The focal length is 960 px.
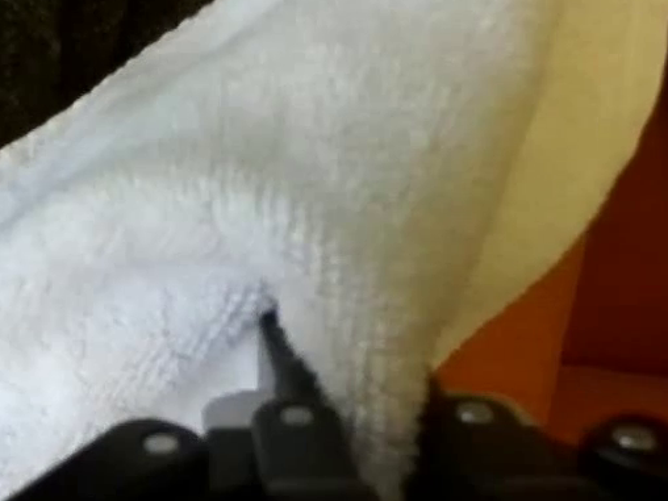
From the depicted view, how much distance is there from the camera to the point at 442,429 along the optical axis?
13.1 centimetres

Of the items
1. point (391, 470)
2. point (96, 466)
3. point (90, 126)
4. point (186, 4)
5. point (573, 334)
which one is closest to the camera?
point (96, 466)

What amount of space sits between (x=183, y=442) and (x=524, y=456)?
4.2 centimetres

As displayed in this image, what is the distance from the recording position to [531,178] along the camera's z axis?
182 millimetres

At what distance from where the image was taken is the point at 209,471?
0.398 feet

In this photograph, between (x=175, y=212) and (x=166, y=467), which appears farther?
(x=175, y=212)

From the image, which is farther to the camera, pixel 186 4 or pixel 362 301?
pixel 186 4

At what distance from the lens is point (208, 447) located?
0.12 m

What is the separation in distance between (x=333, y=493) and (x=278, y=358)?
0.05 meters

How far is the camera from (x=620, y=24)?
0.19 meters

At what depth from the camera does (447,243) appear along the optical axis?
155 mm

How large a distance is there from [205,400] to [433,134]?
5.7cm

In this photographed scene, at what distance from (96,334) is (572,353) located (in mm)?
567

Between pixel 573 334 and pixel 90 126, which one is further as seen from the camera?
pixel 573 334

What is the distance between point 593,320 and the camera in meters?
0.68

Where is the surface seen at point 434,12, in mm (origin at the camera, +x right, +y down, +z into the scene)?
(16, -40, 169)

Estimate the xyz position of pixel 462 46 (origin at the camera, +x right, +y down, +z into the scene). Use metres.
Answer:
(0.021, -0.034, 0.167)

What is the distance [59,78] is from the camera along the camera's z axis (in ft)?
0.98

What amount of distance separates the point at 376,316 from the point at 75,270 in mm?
55

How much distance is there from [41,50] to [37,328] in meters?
0.13

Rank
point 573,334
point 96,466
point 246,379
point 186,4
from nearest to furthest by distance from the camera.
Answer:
1. point 96,466
2. point 246,379
3. point 186,4
4. point 573,334

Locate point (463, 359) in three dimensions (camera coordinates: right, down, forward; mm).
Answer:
(58, 51, 463)

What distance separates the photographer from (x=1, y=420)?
16.9cm
